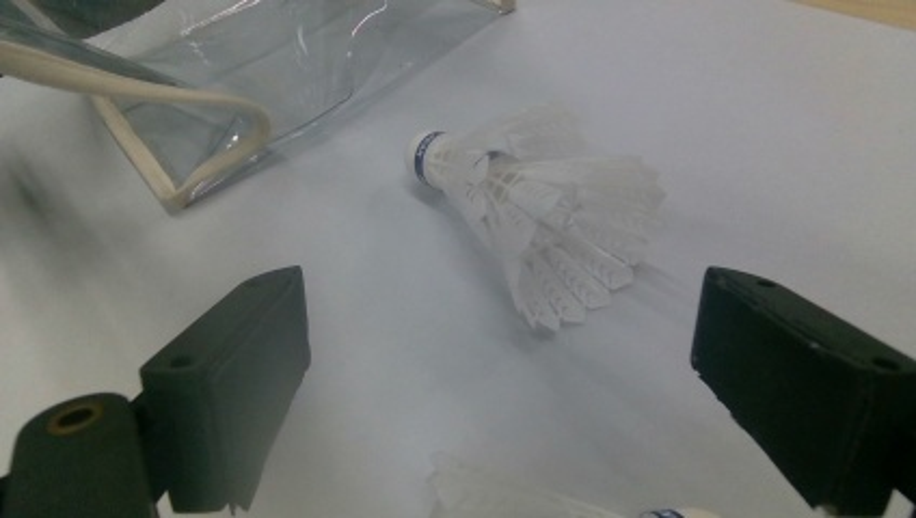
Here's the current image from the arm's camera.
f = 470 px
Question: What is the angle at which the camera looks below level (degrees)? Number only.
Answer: 54

